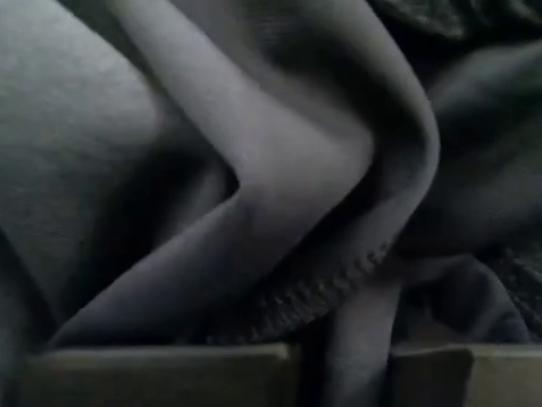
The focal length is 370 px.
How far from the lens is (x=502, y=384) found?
1.31 inches

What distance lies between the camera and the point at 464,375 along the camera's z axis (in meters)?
0.035

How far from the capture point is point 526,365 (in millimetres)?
33

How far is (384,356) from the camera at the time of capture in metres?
0.057

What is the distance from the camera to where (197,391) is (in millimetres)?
35

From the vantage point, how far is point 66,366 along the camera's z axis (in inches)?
1.37

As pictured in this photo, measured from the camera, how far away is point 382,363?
0.058 metres

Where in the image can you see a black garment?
(253, 169)
